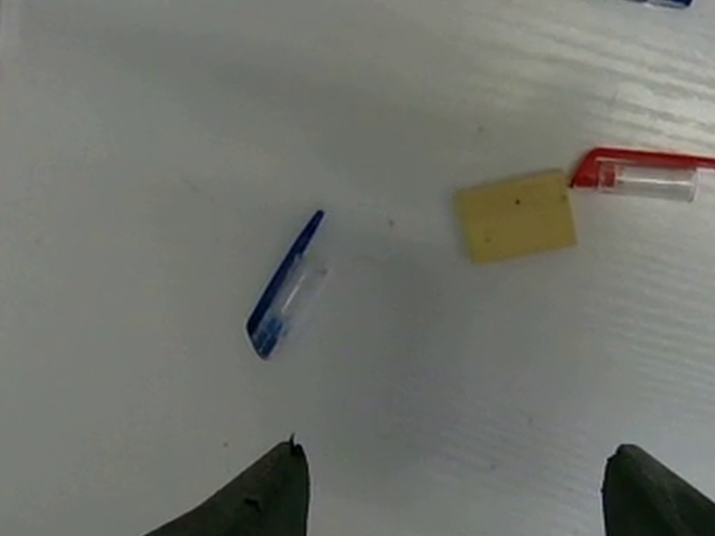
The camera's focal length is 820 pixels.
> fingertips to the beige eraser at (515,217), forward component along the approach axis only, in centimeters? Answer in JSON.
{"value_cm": 10.2}
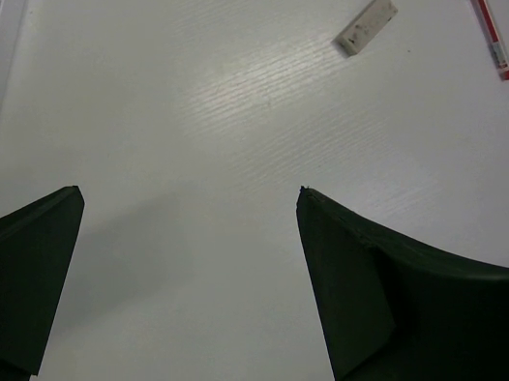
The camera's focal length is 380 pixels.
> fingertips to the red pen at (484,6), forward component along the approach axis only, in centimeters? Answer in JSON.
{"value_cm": 23.6}
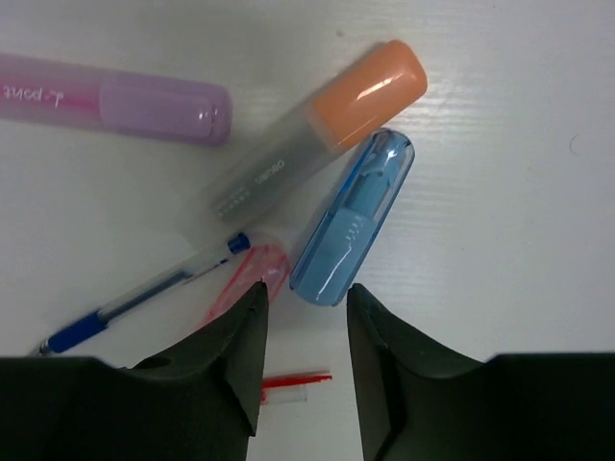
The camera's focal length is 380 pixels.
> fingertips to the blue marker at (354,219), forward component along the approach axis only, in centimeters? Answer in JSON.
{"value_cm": 3.1}
